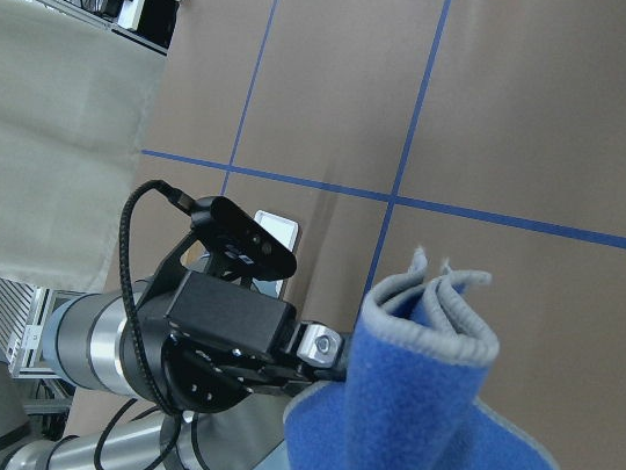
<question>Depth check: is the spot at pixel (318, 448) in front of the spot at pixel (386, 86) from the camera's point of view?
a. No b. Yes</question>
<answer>b. Yes</answer>
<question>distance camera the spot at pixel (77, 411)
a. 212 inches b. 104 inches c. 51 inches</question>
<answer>c. 51 inches</answer>
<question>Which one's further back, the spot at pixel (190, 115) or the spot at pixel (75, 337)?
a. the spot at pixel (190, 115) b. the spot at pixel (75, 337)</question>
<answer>a. the spot at pixel (190, 115)</answer>
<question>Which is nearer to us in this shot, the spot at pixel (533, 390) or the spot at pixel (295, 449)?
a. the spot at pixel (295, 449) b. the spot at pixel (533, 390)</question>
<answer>a. the spot at pixel (295, 449)</answer>
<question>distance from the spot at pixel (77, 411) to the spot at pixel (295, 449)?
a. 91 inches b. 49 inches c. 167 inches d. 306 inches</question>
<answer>b. 49 inches</answer>
